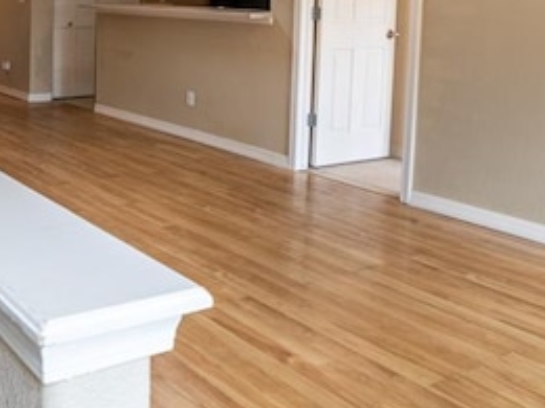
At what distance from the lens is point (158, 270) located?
99 centimetres

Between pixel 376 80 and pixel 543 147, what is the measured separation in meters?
2.14

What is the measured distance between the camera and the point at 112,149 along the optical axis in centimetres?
668

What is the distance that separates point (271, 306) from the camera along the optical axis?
11.6 ft

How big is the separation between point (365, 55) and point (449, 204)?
5.64ft

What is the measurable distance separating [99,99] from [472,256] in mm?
5133

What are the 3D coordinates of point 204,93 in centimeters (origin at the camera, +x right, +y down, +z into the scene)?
(-55, -88, 709)

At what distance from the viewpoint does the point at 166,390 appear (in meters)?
2.74

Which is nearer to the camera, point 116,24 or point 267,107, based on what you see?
point 267,107

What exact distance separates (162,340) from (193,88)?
636 centimetres

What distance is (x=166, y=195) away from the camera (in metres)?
5.30

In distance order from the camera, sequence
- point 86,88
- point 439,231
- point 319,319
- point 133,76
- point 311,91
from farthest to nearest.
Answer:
point 86,88 → point 133,76 → point 311,91 → point 439,231 → point 319,319

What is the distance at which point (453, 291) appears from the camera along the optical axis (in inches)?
151

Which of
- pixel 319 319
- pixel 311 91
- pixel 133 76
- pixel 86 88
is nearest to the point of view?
pixel 319 319

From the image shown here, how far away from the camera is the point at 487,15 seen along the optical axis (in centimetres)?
481

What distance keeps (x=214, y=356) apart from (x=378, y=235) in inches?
72.6

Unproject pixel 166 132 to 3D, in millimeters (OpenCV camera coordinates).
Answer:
(-903, -605, 7535)

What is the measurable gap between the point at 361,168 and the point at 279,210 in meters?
1.44

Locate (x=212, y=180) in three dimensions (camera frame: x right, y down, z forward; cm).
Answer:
(-39, -15, 579)

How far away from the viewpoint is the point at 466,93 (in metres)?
4.98

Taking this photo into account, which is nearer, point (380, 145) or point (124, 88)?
point (380, 145)

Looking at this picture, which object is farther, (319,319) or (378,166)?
(378,166)

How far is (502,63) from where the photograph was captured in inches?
188
